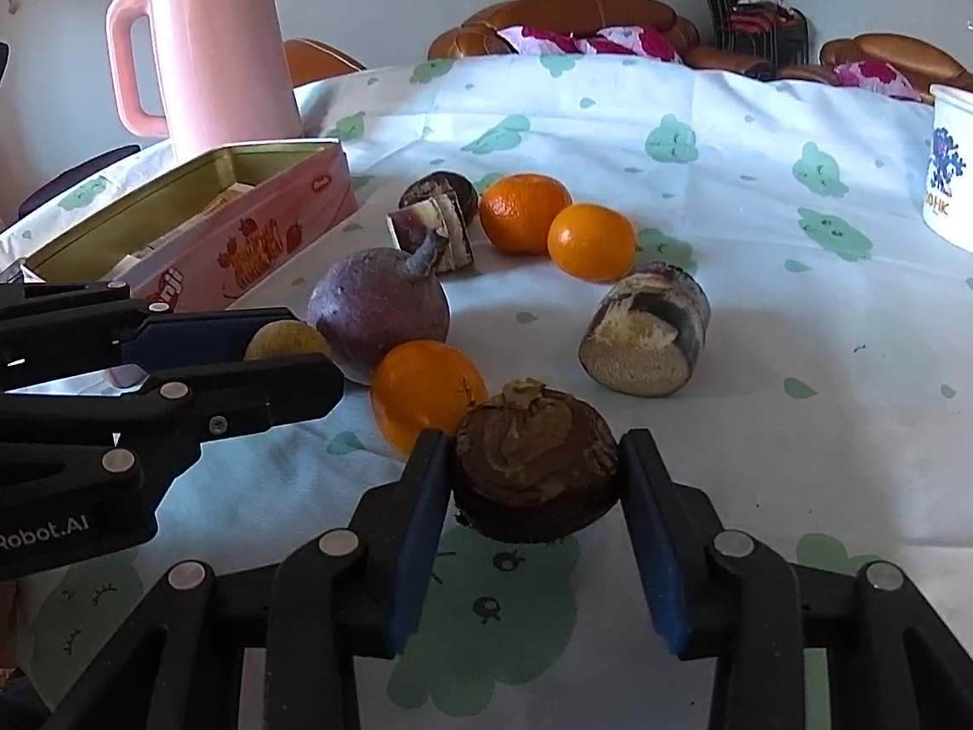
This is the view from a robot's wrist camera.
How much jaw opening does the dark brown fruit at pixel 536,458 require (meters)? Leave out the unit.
0.037
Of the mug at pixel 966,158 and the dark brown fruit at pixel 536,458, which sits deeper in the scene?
mug
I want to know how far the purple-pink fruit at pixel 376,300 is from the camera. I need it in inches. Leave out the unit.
6.4
